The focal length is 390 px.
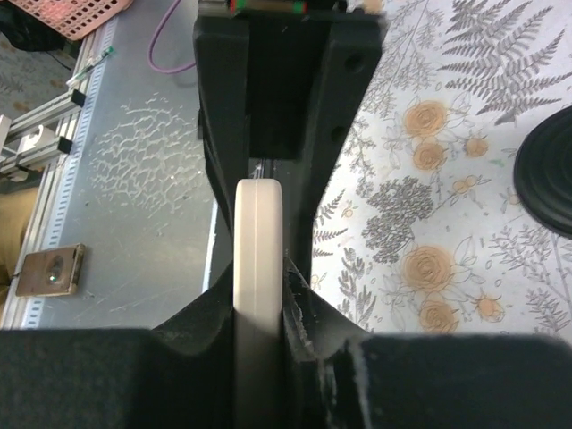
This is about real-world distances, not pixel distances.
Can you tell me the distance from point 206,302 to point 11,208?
946 millimetres

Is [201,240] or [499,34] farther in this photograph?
[201,240]

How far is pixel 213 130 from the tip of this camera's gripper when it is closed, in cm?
6.5

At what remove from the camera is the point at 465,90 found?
37.2 cm

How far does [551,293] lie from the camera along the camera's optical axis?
0.289 meters

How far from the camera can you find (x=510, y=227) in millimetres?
316

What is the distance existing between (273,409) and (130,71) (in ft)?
2.403

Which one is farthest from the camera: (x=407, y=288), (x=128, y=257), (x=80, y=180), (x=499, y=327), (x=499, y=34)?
(x=80, y=180)

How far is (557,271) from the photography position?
0.956ft

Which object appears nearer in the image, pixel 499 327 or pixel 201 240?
pixel 499 327

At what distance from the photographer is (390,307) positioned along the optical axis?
340 mm

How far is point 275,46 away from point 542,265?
0.261 meters

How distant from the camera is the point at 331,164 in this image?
183 millimetres

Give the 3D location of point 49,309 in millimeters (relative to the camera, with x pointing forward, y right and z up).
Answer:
(579, -371, -149)

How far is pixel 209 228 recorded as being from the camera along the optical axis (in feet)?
1.538

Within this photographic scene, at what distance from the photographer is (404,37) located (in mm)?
426

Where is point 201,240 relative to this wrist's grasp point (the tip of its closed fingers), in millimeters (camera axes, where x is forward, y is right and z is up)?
(320, -95, -12)

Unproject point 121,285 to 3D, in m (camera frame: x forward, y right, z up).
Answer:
(0.514, -0.226, -0.097)

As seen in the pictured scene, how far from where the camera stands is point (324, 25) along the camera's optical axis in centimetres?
15.4

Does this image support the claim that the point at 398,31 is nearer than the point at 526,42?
No

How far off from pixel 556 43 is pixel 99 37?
822mm

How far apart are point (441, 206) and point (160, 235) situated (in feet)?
1.132

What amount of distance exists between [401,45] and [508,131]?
6.06 inches

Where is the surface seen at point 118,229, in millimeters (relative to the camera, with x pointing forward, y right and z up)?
(558, -249, -22)

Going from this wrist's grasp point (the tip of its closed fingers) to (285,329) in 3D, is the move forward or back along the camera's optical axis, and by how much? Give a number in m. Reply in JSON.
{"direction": "back", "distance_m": 0.063}

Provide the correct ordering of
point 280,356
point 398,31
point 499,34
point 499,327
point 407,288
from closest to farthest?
point 280,356, point 499,327, point 407,288, point 499,34, point 398,31

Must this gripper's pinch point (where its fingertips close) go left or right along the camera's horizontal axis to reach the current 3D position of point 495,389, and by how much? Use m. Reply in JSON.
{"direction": "right", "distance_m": 0.027}
